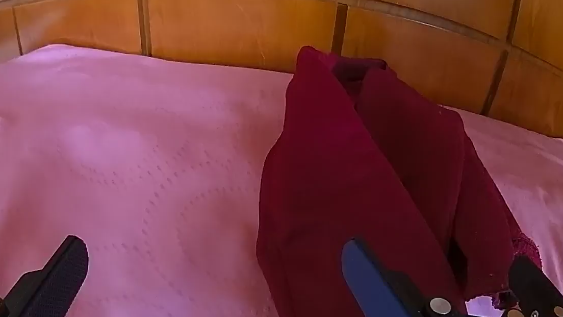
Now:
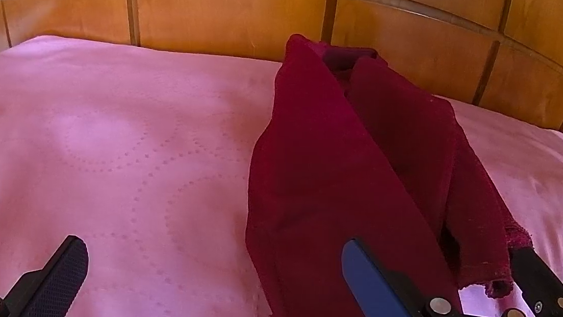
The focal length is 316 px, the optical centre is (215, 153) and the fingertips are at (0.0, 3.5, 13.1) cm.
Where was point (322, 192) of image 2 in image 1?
[329, 202]
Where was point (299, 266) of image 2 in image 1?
[307, 277]
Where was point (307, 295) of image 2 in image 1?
[315, 305]
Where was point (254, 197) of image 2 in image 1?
[265, 210]
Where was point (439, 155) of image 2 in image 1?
[447, 167]
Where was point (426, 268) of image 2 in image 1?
[432, 278]
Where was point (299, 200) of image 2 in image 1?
[306, 211]
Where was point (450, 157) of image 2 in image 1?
[458, 169]
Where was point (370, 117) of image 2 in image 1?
[377, 127]
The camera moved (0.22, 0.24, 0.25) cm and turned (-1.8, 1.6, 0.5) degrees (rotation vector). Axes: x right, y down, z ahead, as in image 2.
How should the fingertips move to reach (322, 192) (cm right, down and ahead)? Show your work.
Match in image 1: (329, 202)
Lens distortion: small
With the camera's turn undone = (329, 202) rotated by (1.8, -1.6, -0.5) degrees = (319, 191)
Parallax in x = 319 − 322 = -3 px, too small to triangulate
Depth by eye ≈ 21.1 cm
Right of the camera ≈ 7.5 cm
Down from the camera ≈ 2.7 cm
From the fingertips = (right, down, depth) − fingertips = (7.5, 2.7, 21.1) − (0.0, 3.5, 13.1) = (7.5, -0.8, 8.0) cm
Is that point where the fingertips would close? no
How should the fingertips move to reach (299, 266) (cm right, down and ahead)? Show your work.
Match in image 1: (307, 277)
Lens distortion: too large to triangulate
Depth by eye ≈ 18.3 cm
Right of the camera ≈ 5.2 cm
Down from the camera ≈ 7.1 cm
From the fingertips = (right, down, depth) − fingertips = (5.2, 7.1, 18.3) − (0.0, 3.5, 13.1) = (5.2, 3.6, 5.2) cm
Is that point where the fingertips would close? no
